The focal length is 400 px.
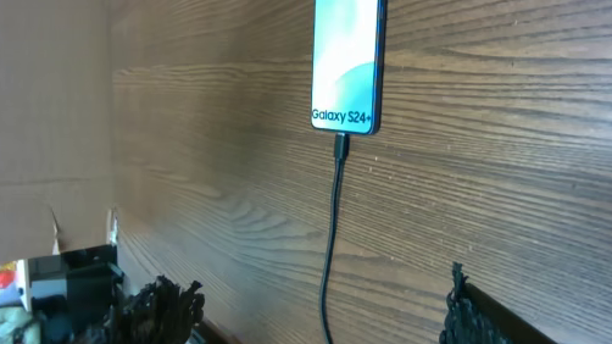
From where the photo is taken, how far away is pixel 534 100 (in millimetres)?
226

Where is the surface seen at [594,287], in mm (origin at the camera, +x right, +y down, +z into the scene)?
(159, 64, 213)

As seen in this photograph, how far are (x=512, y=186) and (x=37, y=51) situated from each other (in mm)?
836

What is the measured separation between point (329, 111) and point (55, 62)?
67.2 cm

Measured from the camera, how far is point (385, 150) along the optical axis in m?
0.312

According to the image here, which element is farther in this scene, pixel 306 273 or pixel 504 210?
pixel 306 273

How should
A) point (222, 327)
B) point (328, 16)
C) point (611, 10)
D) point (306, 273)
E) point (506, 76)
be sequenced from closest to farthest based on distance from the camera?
point (611, 10)
point (506, 76)
point (328, 16)
point (306, 273)
point (222, 327)

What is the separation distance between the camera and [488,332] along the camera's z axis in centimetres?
7.3

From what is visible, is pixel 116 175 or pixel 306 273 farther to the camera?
pixel 116 175

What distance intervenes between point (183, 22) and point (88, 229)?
522mm

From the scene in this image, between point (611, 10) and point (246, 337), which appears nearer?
point (611, 10)

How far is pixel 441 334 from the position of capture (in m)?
0.287

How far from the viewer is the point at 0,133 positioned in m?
0.725

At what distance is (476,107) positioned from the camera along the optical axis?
25.3cm

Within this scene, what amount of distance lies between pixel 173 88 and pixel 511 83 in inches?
19.50

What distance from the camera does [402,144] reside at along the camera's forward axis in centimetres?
30.0

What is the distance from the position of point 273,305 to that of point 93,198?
1.888 feet

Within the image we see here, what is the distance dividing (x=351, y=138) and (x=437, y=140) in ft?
0.270

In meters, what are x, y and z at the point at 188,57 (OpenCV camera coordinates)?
(-0.164, -0.160, 0.555)

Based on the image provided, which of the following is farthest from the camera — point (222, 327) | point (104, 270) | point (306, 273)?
point (104, 270)

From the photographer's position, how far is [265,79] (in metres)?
0.424

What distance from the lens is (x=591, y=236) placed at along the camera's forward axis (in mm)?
211

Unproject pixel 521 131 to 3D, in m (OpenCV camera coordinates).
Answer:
(0.131, -0.025, 0.233)
